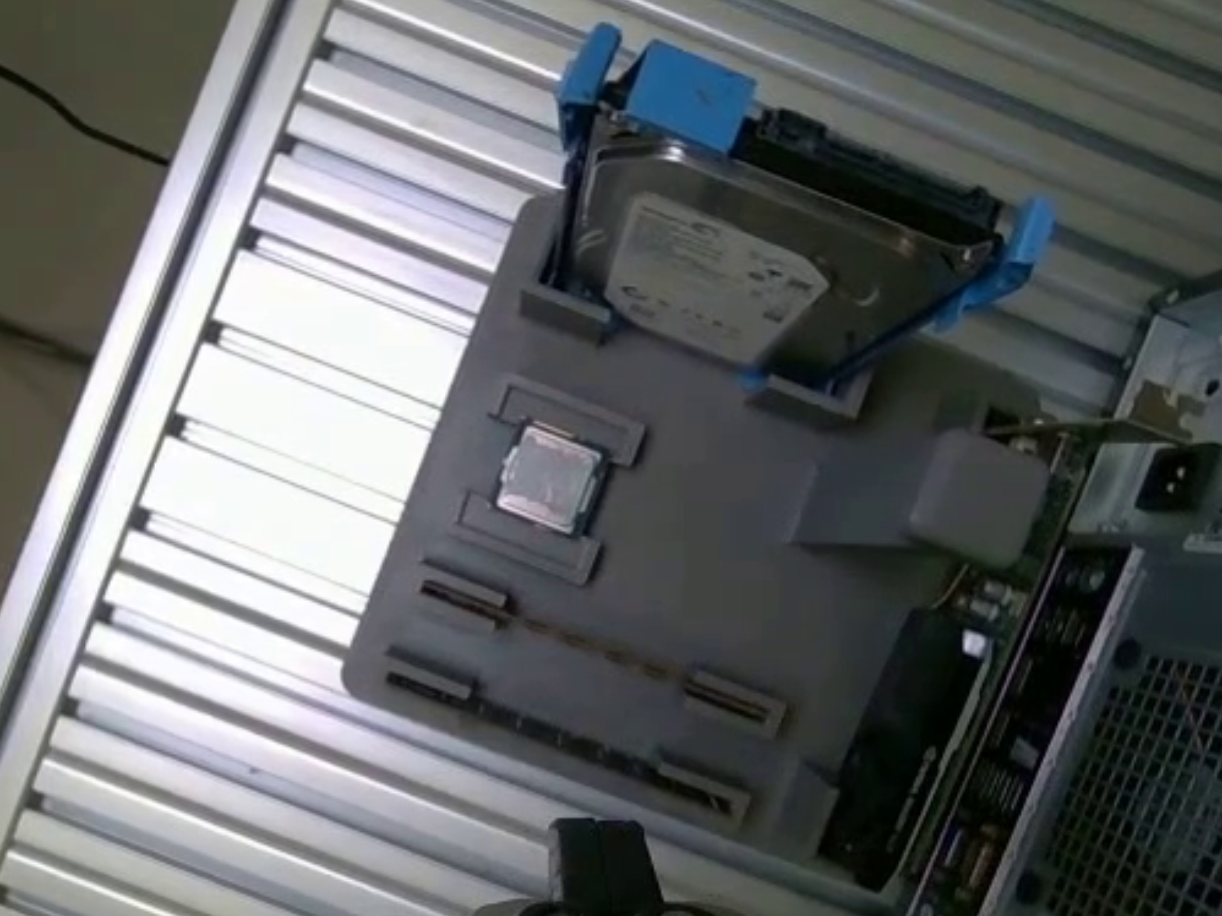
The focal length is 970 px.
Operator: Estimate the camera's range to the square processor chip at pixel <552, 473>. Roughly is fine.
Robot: approx. 36 centimetres
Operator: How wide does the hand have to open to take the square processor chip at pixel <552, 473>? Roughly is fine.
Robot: approx. 3 centimetres
